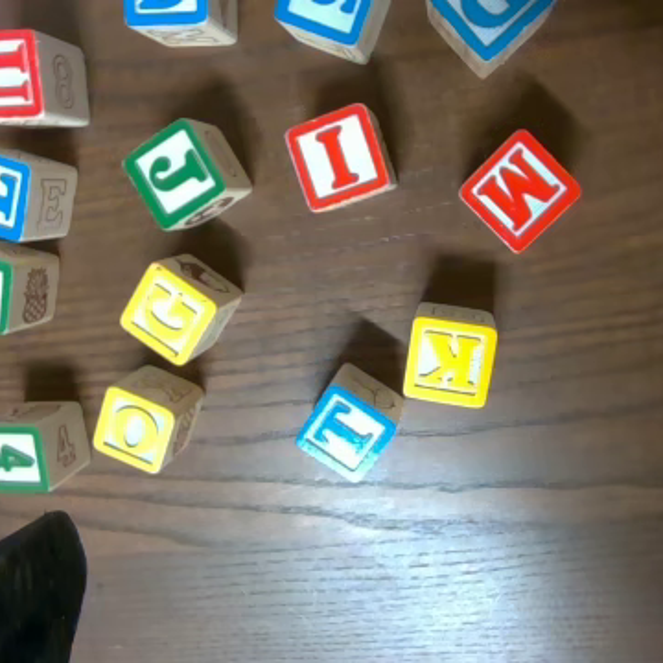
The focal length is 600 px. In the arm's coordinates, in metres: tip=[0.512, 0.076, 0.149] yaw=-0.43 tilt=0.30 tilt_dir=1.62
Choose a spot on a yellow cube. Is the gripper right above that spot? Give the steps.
Yellow cube: pixel (453, 332)
Where the gripper would land: (418, 369)
Offset right in the picture ≈ 0.013 m
Offset up in the picture ≈ 0.013 m
Picture right, in the arm's axes = (cos(yaw), sin(yaw)) = (cos(-0.43), sin(-0.43)) = (0.909, -0.417)
Picture up, in the arm's axes = (-sin(yaw), cos(yaw)) = (0.417, 0.909)
Move = offset right × picture right + offset up × picture up = 0.013 × (0.909, -0.417) + 0.013 × (0.417, 0.909) = (0.017, 0.006) m
Target = tip + move = (0.512, 0.076) + (0.017, 0.006) = (0.529, 0.082) m
Length of the move = √(0.017² + 0.006²) = 0.018 m
Lined up (within 0.02 m)? 0.018 < 0.02, so yes
